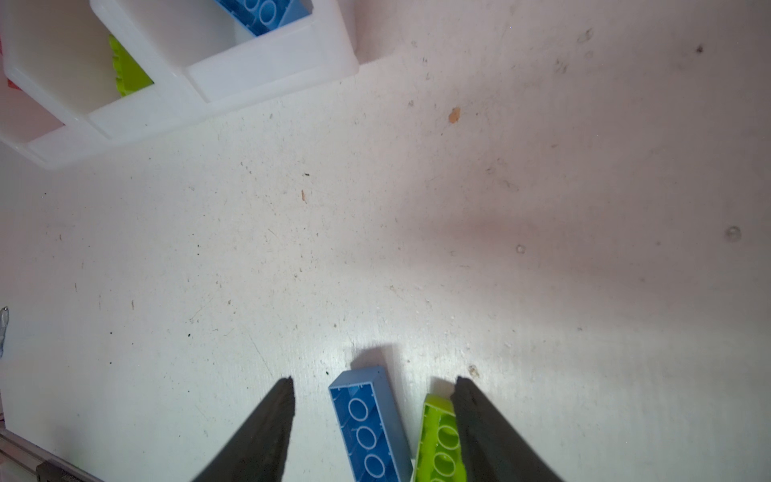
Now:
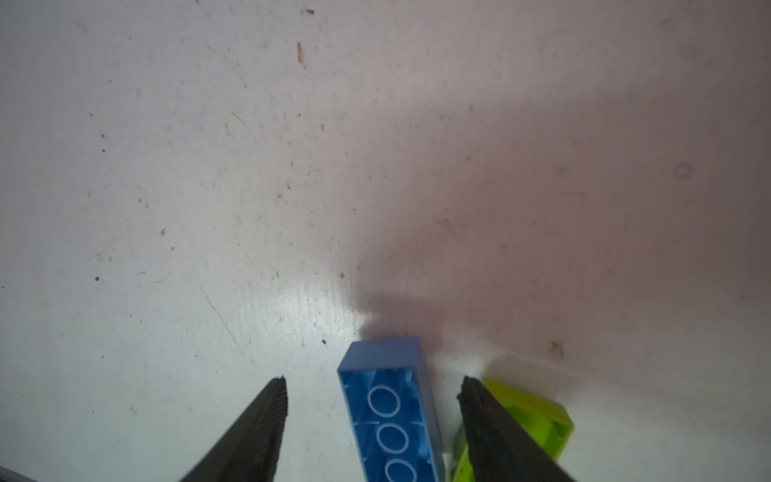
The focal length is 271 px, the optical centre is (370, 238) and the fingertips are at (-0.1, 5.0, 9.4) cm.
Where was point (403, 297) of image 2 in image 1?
[373, 338]
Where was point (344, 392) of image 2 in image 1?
[333, 403]
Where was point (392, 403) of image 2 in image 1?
[363, 411]
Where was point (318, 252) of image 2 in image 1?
[319, 310]
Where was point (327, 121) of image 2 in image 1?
[319, 231]
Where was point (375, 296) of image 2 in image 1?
[356, 339]
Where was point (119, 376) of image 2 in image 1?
[198, 406]
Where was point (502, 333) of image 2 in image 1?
[437, 361]
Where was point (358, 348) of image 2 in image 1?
[344, 374]
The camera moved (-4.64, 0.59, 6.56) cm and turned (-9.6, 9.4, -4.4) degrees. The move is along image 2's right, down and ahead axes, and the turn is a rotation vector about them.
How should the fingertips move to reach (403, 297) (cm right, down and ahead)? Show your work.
Same point in image 1: (373, 338)
Lens distortion: small
Corrected for the turn = (373, 338) rotated by (9.6, -9.4, 4.4) degrees = (323, 288)
Parallax in x = 323 - 403 = -80 px
Pixels from centre = 323 - 370 = -47 px
Depth = (focal length * move right - pixels from centre * move ahead) / parallax = (271 * (-4.64) - (-47) * 6.56) / (-80) = (-1257.44 - (-308.32)) / (-80) = -949.12 / (-80) = 11.9 cm
Right of the camera: about 1.5 cm
Down from the camera: about 2.4 cm
From the fingertips = (right, down, depth) - fingertips = (1.5, 2.4, 11.9) - (-0.1, 5.0, 9.4) = (1.6, -2.6, 2.5) cm
Between the fingers? no
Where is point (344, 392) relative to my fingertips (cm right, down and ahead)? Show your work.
Same point in image 1: (333, 403)
Lens distortion: small
Corrected for the turn = (333, 403) rotated by (9.6, -9.4, 4.4) degrees = (281, 346)
Parallax in x = 281 - 344 = -63 px
Pixels from centre = 281 - 370 = -89 px
Depth = (focal length * move right - pixels from centre * move ahead) / parallax = (271 * (-4.64) - (-89) * 6.56) / (-63) = (-1257.44 - (-583.84)) / (-63) = -673.6 / (-63) = 10.7 cm
Right of the camera: about -1.0 cm
Down from the camera: about 5.7 cm
From the fingertips = (right, down, depth) - fingertips = (-1.0, 5.7, 10.7) - (-0.1, 5.0, 9.4) = (-0.9, 0.7, 1.3) cm
Between the fingers? maybe
